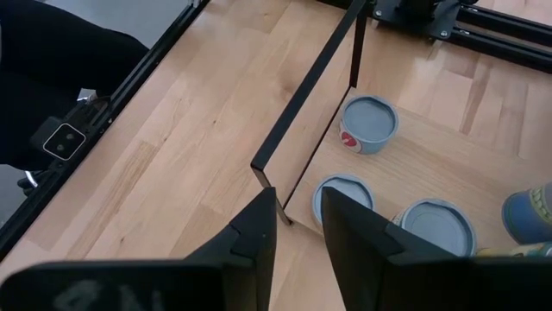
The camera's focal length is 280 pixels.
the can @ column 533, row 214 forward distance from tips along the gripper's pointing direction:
13.7 cm
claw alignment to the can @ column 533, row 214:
right by 24.4 cm, then down by 9.4 cm
